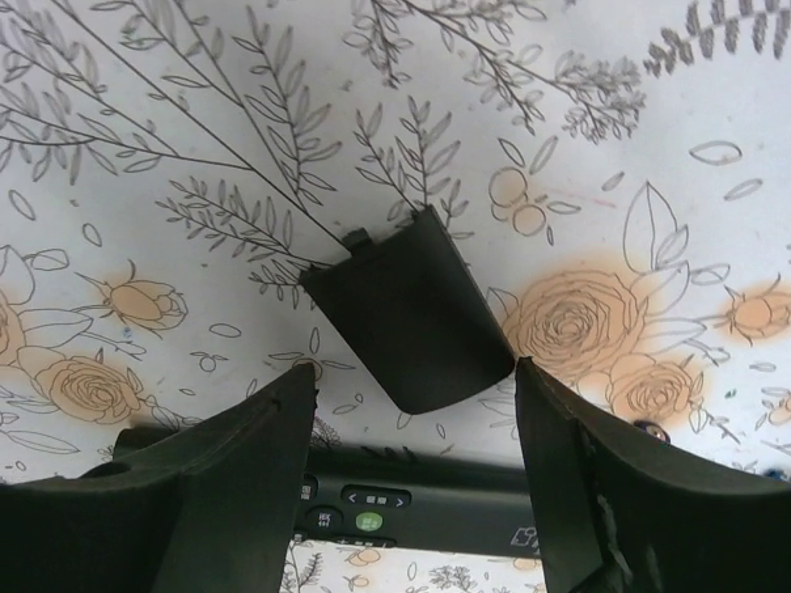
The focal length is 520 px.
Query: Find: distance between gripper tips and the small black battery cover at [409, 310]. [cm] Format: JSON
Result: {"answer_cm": 2.4}
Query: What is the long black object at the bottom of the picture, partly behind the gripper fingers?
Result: It is a remote control.
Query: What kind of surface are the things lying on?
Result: A white surface with a floral pattern
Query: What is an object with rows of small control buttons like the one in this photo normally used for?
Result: It is normally used to control a device such as a television from a distance.
